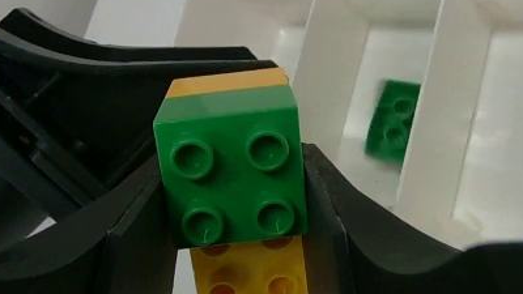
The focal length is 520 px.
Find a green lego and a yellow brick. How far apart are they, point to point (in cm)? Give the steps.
Green lego: pixel (229, 144), depth ≈ 11.9 cm
Yellow brick: pixel (259, 79), depth ≈ 14.1 cm
Offset in the image plane ≈ 1.7 cm
Depth offset = 14.1 - 11.9 = 2.2 cm
Total distance = √(offset in the image plane² + depth offset²) = √(1.7² + 2.2²) = 2.8 cm
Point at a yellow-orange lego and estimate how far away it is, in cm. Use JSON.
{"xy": [253, 272], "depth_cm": 13.9}
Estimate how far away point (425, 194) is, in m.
0.258
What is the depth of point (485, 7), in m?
0.279
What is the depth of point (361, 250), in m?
0.074
